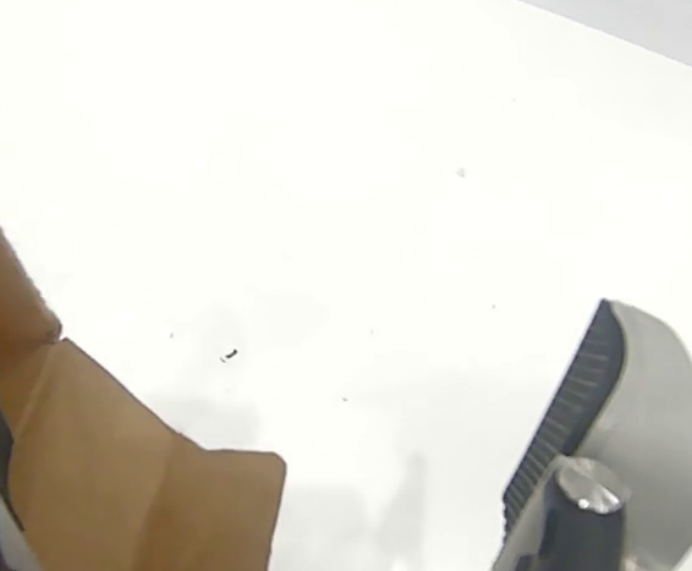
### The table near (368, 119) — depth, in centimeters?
The table near (368, 119) sits about 46.3 centimeters away.

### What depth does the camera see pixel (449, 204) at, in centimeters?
42.5 centimeters, roughly.

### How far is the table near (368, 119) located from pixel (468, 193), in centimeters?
The distance is about 9.8 centimeters.

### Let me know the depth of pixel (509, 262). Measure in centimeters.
It's about 40.4 centimeters away.

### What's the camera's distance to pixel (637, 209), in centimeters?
Pixel (637, 209) sits about 42.3 centimeters away.

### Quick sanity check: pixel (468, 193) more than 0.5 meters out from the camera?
no

